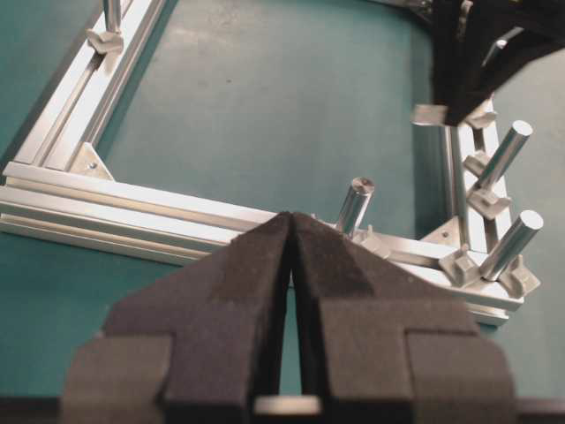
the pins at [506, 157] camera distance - 34.1 centimeters
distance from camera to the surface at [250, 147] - 39.3 centimeters
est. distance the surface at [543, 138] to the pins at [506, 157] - 13.3 centimeters
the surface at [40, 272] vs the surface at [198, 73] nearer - the surface at [40, 272]
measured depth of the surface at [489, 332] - 32.7 centimeters
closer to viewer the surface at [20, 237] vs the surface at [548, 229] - the surface at [20, 237]
